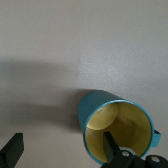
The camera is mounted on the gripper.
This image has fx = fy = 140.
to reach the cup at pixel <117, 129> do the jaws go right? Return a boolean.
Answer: true
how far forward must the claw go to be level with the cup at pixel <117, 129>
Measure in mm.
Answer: 54 mm forward.
